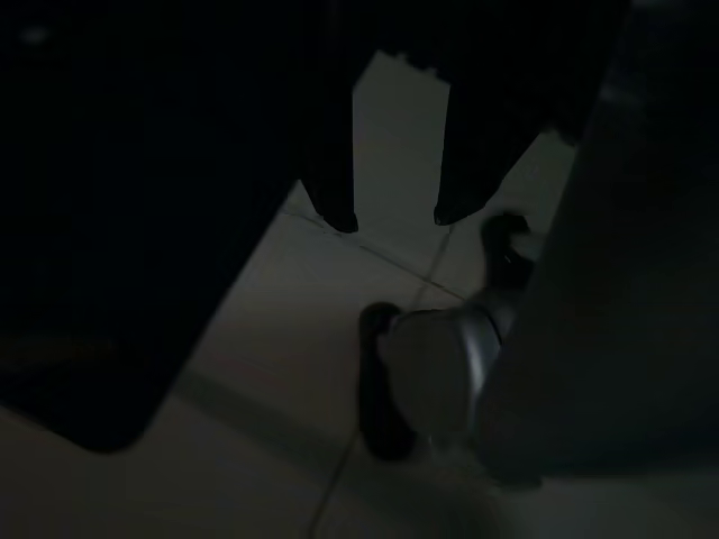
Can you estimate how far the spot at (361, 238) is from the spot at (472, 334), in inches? 14.1 inches
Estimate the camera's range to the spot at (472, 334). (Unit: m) 0.229 meters
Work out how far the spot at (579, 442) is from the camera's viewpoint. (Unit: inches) 5.8 inches
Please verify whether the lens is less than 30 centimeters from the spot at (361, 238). No
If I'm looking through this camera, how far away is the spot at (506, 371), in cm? 16.6 centimeters
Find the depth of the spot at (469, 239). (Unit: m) 0.583 meters
